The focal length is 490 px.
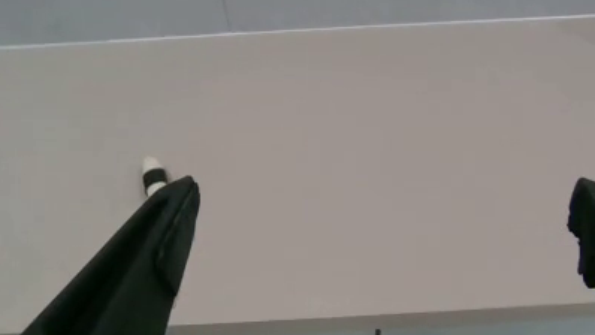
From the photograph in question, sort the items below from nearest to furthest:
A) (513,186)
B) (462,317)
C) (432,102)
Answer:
(462,317) → (513,186) → (432,102)

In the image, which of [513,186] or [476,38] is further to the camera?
[476,38]

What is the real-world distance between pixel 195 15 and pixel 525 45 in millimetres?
516

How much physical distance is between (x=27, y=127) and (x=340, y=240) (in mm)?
387

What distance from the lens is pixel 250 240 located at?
1.330ft

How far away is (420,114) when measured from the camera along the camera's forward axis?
1.729 feet

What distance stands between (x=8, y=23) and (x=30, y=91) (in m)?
0.295

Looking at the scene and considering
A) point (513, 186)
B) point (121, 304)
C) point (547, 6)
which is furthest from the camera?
point (547, 6)

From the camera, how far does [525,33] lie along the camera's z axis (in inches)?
26.46

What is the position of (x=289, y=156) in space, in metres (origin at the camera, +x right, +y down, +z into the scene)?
(-0.007, -0.010, 0.488)

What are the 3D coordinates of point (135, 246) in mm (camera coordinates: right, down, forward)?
(-33, 16, 103)

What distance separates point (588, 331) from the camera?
0.343 metres

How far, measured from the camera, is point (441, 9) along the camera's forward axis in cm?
80.9

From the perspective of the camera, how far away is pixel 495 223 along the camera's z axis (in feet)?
1.287

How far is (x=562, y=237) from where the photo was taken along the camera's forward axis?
0.372 m

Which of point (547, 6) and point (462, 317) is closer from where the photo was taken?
point (462, 317)

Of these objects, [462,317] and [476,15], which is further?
[476,15]

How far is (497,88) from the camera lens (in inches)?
21.95

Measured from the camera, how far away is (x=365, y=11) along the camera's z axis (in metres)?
0.818

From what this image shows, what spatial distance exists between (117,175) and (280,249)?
19.2 centimetres

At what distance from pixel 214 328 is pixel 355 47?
0.442 metres

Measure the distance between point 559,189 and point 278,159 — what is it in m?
0.264

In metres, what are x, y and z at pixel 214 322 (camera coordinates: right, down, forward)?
(-0.058, 0.110, 0.349)
